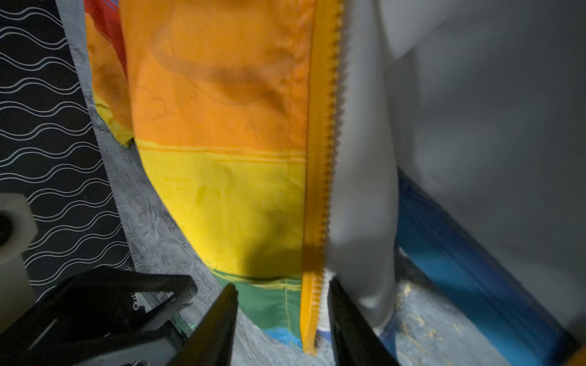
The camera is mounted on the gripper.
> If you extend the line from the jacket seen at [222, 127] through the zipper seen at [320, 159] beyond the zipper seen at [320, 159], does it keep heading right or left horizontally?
right
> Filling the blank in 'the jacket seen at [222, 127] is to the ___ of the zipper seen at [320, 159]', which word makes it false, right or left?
right
